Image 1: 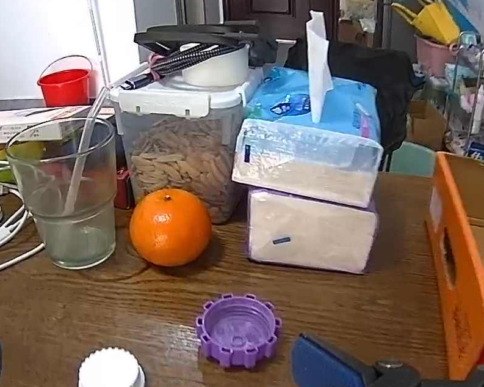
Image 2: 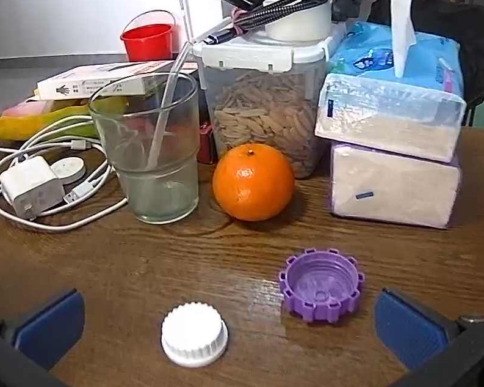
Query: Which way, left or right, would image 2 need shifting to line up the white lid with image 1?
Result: left
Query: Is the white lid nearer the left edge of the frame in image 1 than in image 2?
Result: yes
